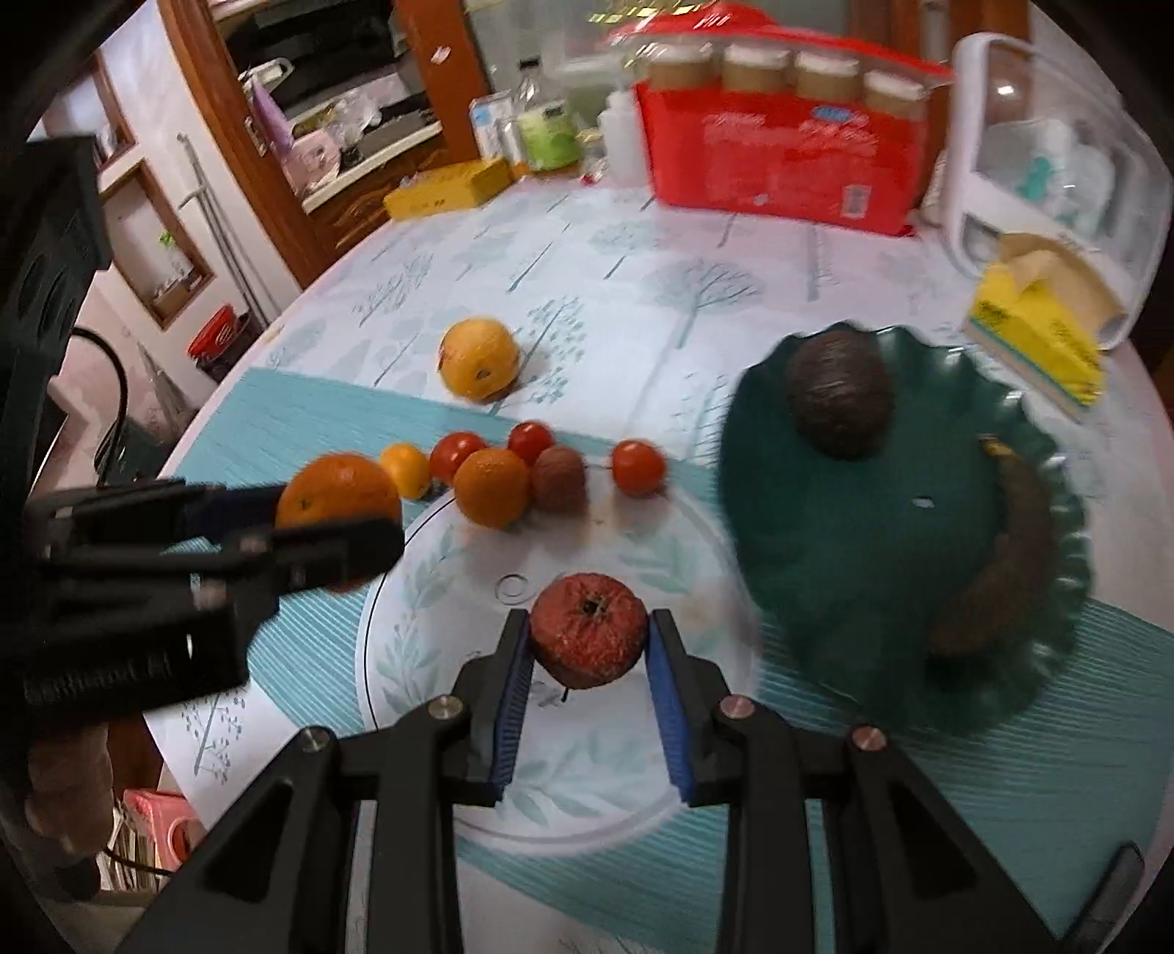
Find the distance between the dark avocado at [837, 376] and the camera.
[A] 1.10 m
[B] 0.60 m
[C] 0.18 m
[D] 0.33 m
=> [C]
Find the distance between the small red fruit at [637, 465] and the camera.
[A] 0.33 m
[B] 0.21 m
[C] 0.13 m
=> [B]
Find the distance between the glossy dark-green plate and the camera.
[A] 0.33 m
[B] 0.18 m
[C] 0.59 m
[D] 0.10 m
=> [B]
